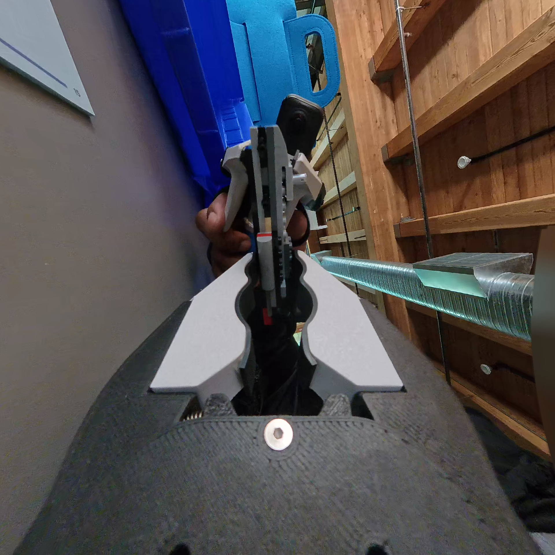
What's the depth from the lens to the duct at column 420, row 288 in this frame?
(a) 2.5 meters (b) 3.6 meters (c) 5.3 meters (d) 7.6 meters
a
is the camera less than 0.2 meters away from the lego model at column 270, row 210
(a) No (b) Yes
b
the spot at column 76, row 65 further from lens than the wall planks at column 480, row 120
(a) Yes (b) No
b
